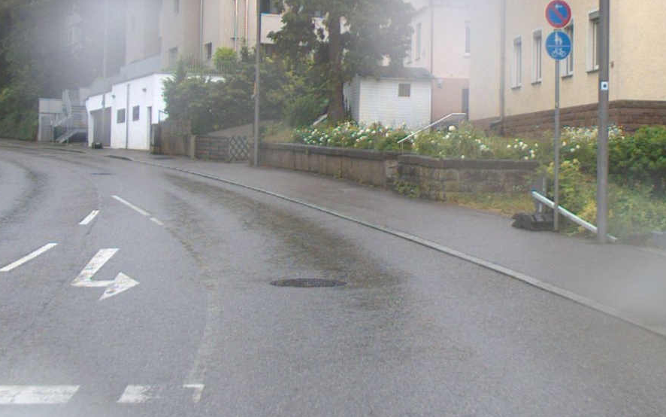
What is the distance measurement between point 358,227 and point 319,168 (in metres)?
15.3

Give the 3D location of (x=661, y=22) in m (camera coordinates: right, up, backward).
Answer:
(8.12, 4.36, -29.38)

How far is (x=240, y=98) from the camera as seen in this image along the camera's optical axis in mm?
50352

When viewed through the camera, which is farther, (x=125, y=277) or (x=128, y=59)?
(x=128, y=59)

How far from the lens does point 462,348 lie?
874cm

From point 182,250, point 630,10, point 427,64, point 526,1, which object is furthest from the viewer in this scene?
point 427,64

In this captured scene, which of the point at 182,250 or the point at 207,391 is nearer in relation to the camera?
the point at 207,391

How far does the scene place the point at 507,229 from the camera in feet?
59.4

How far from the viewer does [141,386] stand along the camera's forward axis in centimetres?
747

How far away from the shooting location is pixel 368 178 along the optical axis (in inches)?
1184

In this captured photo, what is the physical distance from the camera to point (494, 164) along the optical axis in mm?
24170

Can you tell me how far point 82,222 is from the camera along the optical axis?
20.6 meters

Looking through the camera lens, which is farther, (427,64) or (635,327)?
(427,64)

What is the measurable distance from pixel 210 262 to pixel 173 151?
40.5 meters

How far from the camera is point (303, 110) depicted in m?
41.8

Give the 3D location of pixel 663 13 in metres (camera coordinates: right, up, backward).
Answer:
(8.14, 4.56, -29.37)

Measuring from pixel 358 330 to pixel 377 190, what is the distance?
19843 mm

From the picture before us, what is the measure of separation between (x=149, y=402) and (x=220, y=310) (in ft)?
11.9

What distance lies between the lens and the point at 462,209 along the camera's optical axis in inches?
909

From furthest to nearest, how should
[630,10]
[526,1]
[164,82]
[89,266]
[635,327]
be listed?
[164,82] > [526,1] > [630,10] > [89,266] > [635,327]

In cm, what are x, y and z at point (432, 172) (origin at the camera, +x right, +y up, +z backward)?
(206, 70, -2502)

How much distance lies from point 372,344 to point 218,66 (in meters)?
54.2

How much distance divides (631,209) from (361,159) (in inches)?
547
